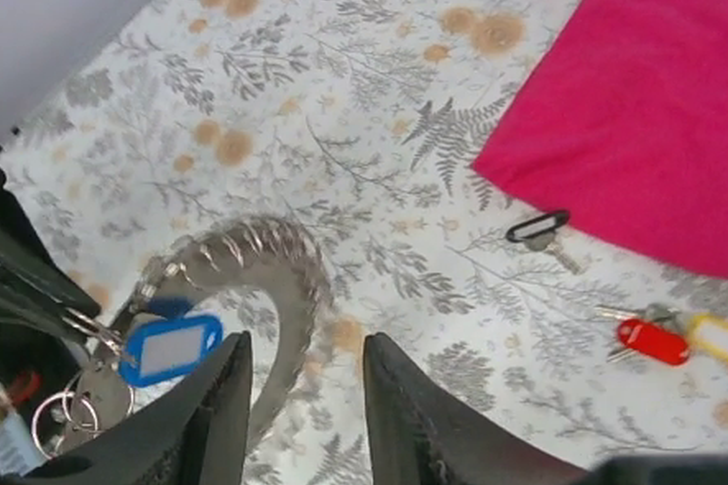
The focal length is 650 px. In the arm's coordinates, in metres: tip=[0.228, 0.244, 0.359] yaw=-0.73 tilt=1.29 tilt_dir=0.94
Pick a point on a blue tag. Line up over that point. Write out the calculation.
Blue tag: at (165, 351)
Where the gripper would land: (479, 470)
Offset right in the picture ≈ -0.069 m
Offset up in the picture ≈ 0.017 m
Picture right, in the arm's axes = (cos(yaw), sin(yaw)) = (cos(-0.73), sin(-0.73)) = (0.745, -0.667)
Picture up, in the arm's axes = (-sin(yaw), cos(yaw)) = (0.667, 0.745)
Move = offset right * picture right + offset up * picture up = -0.069 * (0.745, -0.667) + 0.017 * (0.667, 0.745) = (-0.040, 0.059) m
New position = tip + move = (0.228, 0.244) + (-0.040, 0.059) = (0.188, 0.303) m
Length of the move = sqrt((-0.040)^2 + 0.059^2) = 0.071 m
Lined up to begin with (within 0.02 m)? 0.071 >= 0.02, so no
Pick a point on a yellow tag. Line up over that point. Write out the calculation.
Yellow tag: at (712, 334)
Where the gripper would land: (479, 470)
Offset right in the picture ≈ 0.162 m
Offset up in the picture ≈ 0.082 m
Picture right, in the arm's axes = (cos(yaw), sin(yaw)) = (cos(-0.73), sin(-0.73)) = (0.745, -0.667)
Picture up, in the arm's axes = (-sin(yaw), cos(yaw)) = (0.667, 0.745)
Move = offset right * picture right + offset up * picture up = 0.162 * (0.745, -0.667) + 0.082 * (0.667, 0.745) = (0.175, -0.047) m
New position = tip + move = (0.228, 0.244) + (0.175, -0.047) = (0.403, 0.197) m
Length of the move = sqrt(0.175^2 + (-0.047)^2) = 0.181 m
Lined up to begin with (within 0.02 m)? 0.181 >= 0.02, so no
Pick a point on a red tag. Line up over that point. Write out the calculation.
Red tag: at (651, 339)
Where the gripper would land: (479, 470)
Offset right in the picture ≈ 0.124 m
Offset up in the picture ≈ 0.082 m
Picture right, in the arm's axes = (cos(yaw), sin(yaw)) = (cos(-0.73), sin(-0.73)) = (0.745, -0.667)
Picture up, in the arm's axes = (-sin(yaw), cos(yaw)) = (0.667, 0.745)
Move = offset right * picture right + offset up * picture up = 0.124 * (0.745, -0.667) + 0.082 * (0.667, 0.745) = (0.147, -0.022) m
New position = tip + move = (0.228, 0.244) + (0.147, -0.022) = (0.375, 0.222) m
Length of the move = sqrt(0.147^2 + (-0.022)^2) = 0.149 m
Lined up to begin with (within 0.02 m)? 0.149 >= 0.02, so no
